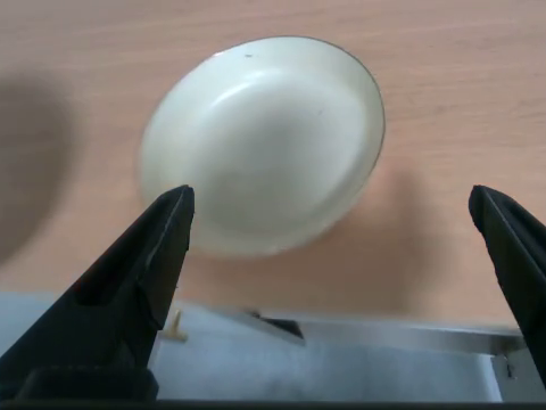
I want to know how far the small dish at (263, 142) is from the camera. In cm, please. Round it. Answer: about 26 centimetres
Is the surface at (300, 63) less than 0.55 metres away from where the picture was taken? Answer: yes
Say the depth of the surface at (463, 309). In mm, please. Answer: about 175 millimetres
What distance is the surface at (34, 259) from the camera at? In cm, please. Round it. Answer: about 28 centimetres
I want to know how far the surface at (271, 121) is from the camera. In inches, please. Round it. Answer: about 11 inches
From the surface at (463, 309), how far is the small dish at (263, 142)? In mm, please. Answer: about 165 millimetres
